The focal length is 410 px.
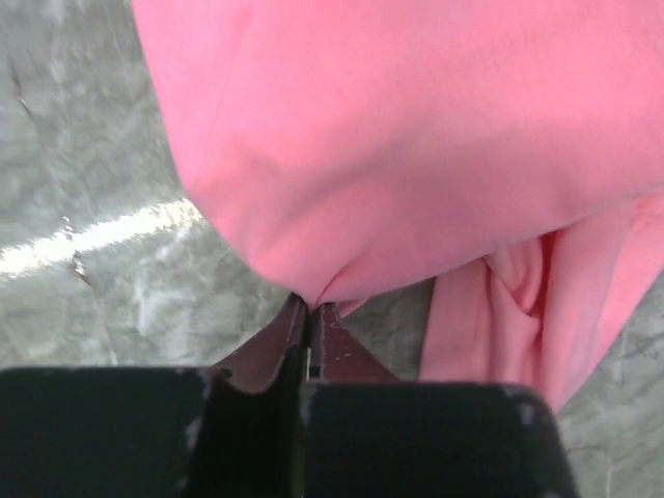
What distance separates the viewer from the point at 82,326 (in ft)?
0.516

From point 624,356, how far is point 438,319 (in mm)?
98

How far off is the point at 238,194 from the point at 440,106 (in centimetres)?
6.9

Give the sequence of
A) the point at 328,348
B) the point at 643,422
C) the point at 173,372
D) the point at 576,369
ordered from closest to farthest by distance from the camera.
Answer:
1. the point at 173,372
2. the point at 328,348
3. the point at 576,369
4. the point at 643,422

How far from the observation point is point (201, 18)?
14.2cm

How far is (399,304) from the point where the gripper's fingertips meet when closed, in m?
0.044

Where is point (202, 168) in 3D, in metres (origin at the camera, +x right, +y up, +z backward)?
(-0.044, 0.028, -0.139)

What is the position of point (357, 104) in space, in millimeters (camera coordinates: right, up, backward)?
(8, 43, -117)

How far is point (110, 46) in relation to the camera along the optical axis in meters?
0.153

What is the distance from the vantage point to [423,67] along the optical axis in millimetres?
115

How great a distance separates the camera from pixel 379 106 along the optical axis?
0.117 meters

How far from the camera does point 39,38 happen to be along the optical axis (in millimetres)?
149

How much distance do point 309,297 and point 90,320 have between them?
0.295 feet

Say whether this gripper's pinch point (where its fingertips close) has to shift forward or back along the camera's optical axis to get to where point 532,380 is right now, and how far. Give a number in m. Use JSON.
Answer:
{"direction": "forward", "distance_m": 0.023}

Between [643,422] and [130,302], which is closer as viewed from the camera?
[130,302]

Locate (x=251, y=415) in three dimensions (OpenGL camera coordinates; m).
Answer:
(-0.009, -0.019, -0.046)

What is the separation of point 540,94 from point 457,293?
0.085m

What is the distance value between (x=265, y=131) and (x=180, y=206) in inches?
2.24

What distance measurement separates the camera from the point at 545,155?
0.120 meters

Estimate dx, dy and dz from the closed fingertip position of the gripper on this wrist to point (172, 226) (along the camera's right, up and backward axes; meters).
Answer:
(-0.056, 0.028, -0.010)

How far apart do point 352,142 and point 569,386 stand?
141mm

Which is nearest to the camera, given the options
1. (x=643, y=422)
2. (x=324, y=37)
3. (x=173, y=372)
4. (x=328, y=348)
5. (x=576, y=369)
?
(x=173, y=372)

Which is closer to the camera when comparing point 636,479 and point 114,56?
point 114,56

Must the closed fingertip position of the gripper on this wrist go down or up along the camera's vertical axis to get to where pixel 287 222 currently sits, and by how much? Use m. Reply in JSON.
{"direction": "up", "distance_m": 0.027}

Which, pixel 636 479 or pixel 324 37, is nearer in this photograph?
pixel 324 37

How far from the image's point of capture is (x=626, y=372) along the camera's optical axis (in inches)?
7.58

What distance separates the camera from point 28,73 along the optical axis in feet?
0.490
